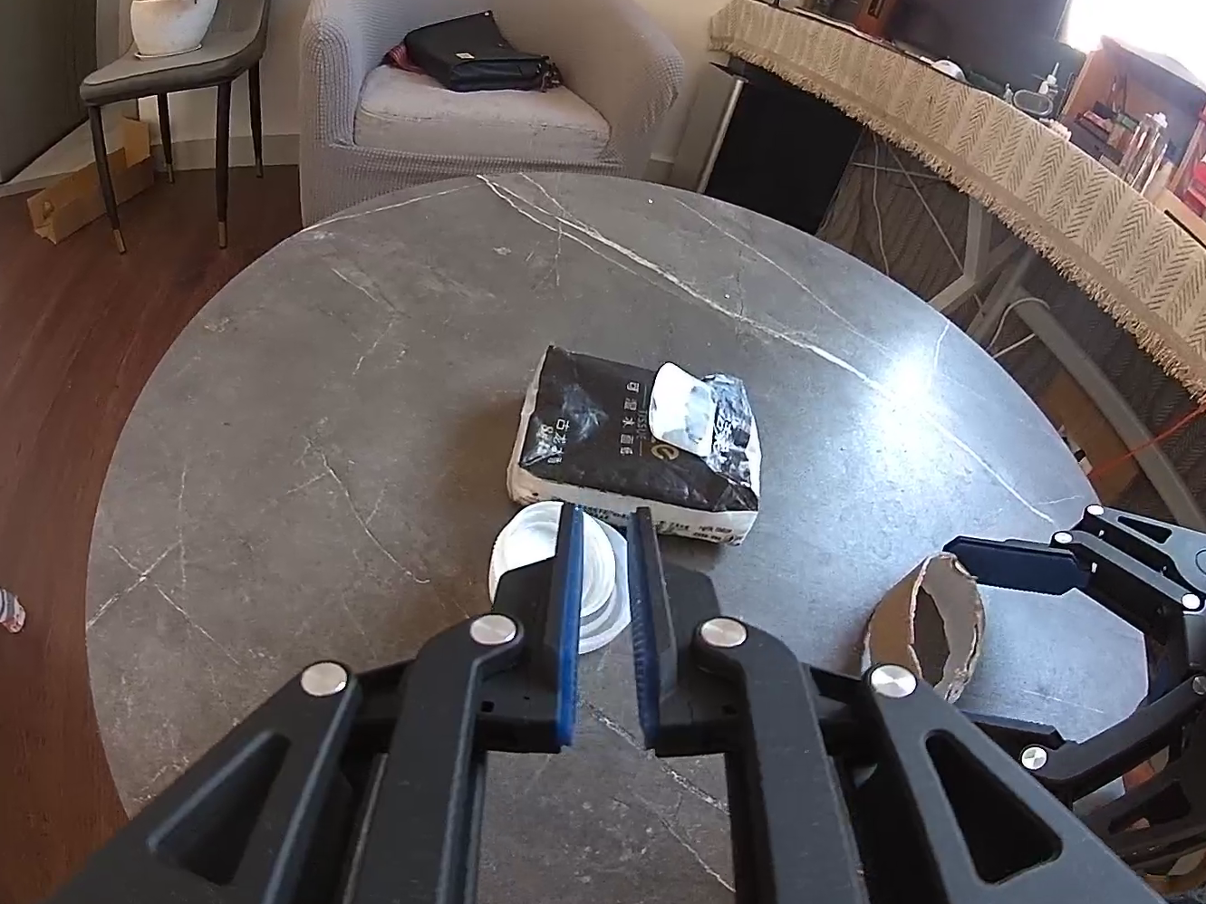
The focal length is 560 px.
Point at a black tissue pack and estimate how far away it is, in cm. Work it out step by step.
Location: (635, 439)
Opposite edges: (520, 416), (761, 468)
Size in the image = √((761 − 520)² + (468 − 416)²) = 247 px
Physical size ≈ 7.7 cm
Depth = focal length × physical size / size in the image = 560 × 7.7 / 247 = 17.5 cm
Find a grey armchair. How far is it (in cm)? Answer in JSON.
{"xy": [487, 126], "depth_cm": 90.3}
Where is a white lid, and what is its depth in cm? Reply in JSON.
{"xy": [598, 569], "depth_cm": 14.3}
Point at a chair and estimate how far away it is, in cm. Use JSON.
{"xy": [204, 64], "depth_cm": 76.0}
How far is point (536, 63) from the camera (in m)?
1.048
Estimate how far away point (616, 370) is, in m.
0.183
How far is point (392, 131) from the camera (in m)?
0.847
